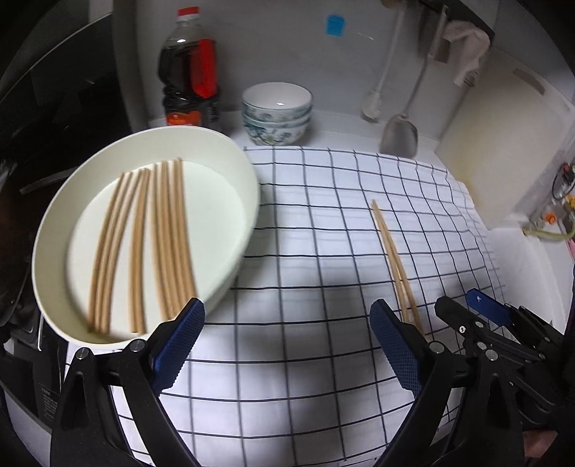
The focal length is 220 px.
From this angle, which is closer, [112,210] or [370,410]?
[370,410]

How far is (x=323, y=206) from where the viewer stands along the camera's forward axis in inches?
12.01

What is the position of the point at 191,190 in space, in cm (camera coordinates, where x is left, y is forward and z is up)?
(12.4, 26.0, 6.4)

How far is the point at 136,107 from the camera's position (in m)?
0.282

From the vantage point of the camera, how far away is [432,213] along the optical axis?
33.5 cm

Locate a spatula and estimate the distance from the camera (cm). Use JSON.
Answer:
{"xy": [401, 132], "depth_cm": 35.4}

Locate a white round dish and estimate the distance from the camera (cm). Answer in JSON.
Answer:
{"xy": [230, 151], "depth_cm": 24.2}

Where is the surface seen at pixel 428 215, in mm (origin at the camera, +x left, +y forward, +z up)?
(-248, 329, 43)

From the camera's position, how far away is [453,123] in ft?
1.288

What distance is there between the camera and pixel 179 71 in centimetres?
21.8

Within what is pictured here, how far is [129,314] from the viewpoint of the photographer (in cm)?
16.6

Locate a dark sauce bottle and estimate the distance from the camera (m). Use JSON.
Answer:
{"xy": [189, 72], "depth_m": 0.229}

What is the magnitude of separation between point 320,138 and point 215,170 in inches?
9.38

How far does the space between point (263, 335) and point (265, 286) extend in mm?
53

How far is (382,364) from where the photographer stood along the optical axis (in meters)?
0.195

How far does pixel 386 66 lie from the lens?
0.303 meters

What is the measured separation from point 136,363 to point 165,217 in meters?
0.208

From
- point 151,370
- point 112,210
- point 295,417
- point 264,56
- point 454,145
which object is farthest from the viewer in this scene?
point 454,145

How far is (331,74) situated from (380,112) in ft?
0.460

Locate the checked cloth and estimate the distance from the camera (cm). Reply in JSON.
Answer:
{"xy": [323, 223], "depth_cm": 28.9}

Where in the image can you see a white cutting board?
(503, 143)

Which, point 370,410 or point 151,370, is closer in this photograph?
point 151,370
